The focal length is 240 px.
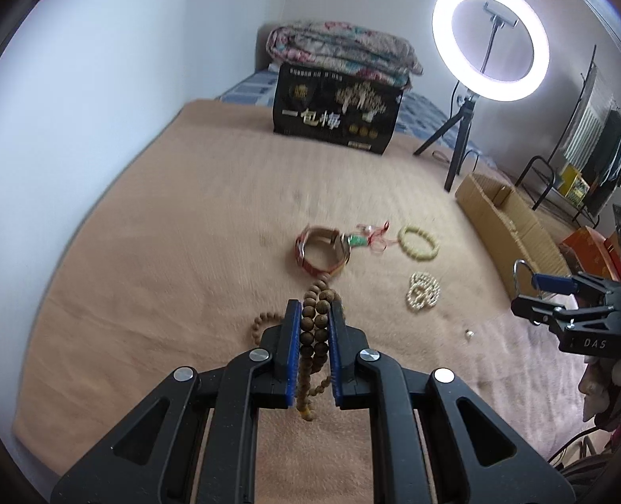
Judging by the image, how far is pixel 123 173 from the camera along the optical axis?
0.972 feet

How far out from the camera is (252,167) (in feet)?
1.15

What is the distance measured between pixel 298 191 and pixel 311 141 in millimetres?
167

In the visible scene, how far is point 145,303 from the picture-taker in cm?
19.4

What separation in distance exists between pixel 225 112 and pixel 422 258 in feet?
1.65

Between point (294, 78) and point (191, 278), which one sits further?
point (294, 78)

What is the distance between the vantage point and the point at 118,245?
222 millimetres

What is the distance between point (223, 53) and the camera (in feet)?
1.74

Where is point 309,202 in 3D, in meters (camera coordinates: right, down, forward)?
(-0.001, -0.065, 0.320)

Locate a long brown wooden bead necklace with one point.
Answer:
(314,333)

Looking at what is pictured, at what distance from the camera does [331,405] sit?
0.17m

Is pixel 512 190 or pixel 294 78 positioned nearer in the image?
pixel 294 78

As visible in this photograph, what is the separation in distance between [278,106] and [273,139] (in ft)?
0.22

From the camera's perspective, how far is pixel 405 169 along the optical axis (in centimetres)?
44.2

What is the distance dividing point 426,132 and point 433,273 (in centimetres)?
65.1

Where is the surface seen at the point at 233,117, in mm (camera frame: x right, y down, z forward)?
(-169, -293, 460)

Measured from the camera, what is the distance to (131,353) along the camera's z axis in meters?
0.16

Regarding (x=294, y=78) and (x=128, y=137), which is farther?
(x=294, y=78)
